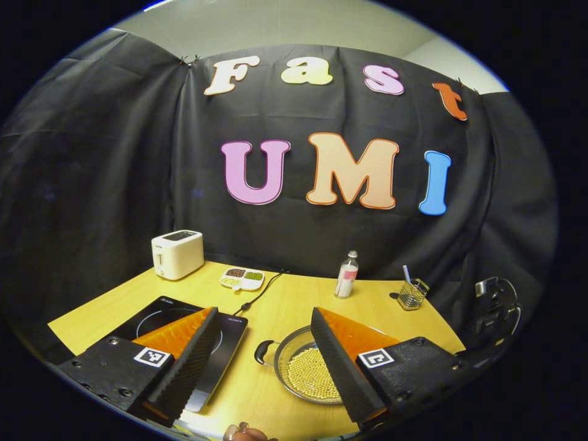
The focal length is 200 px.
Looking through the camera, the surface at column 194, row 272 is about 67.6 centimeters away.
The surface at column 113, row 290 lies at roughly 40.3 centimeters from the camera.
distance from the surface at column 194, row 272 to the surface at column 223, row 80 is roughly 104.3 centimeters
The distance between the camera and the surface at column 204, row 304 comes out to 49.4 centimeters.
